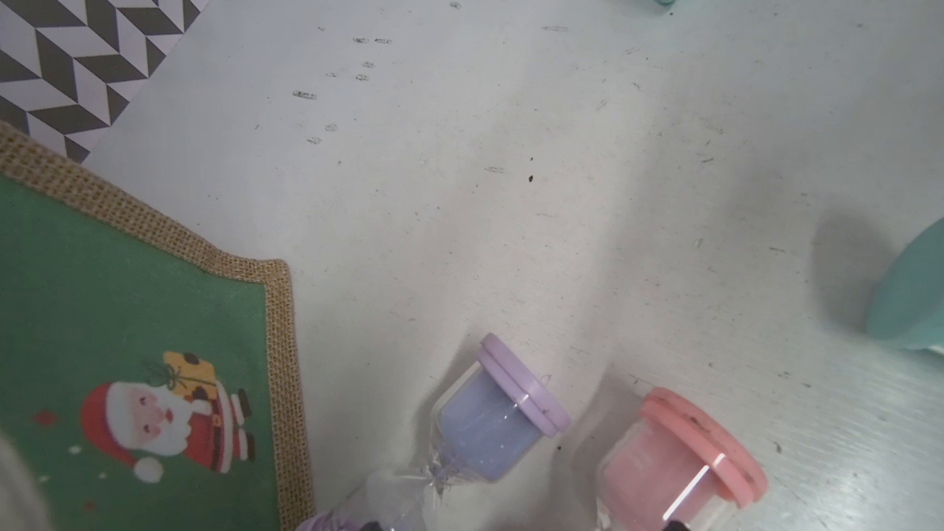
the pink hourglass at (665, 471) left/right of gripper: Right
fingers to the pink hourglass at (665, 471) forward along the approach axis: 2.0 centimetres
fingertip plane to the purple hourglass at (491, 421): 3.6 centimetres
